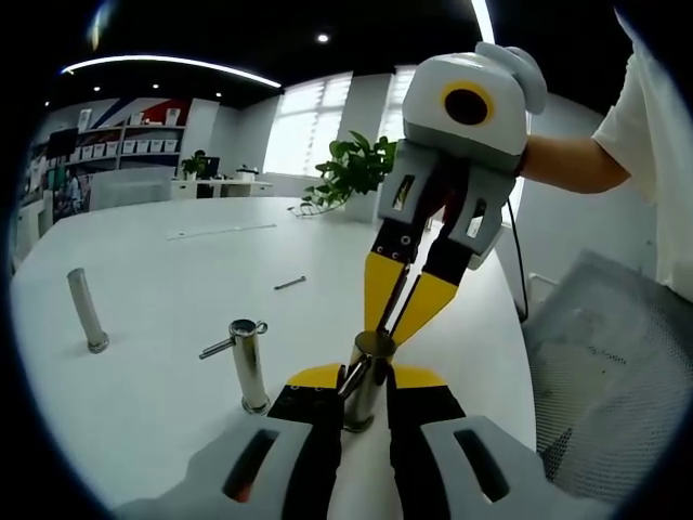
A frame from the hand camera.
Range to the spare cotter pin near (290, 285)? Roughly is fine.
27 cm.

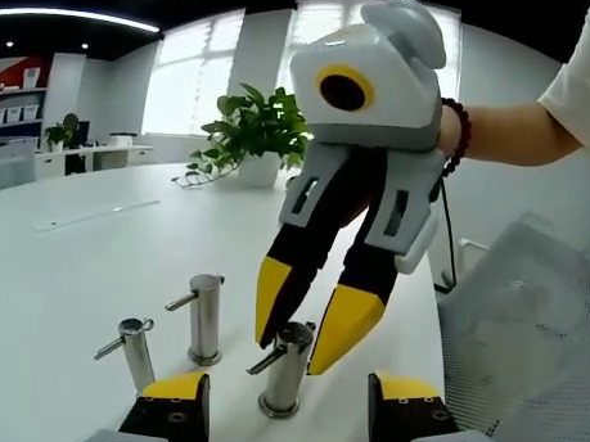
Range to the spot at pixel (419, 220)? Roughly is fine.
12 cm.

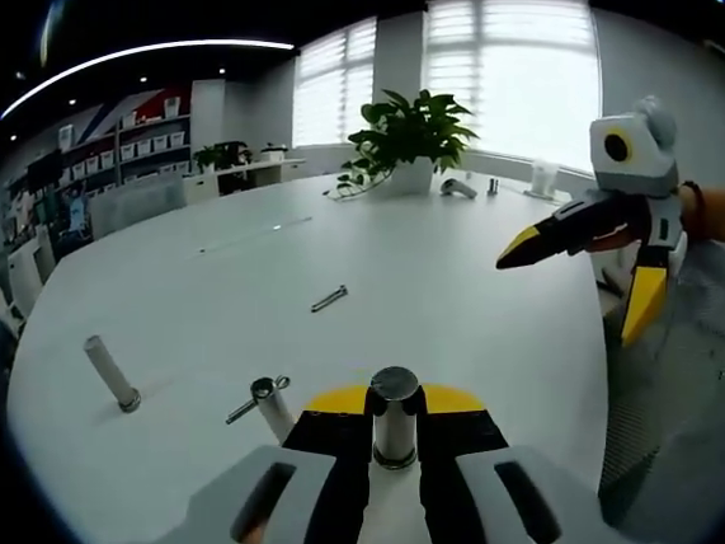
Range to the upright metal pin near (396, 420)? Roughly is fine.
10 cm.

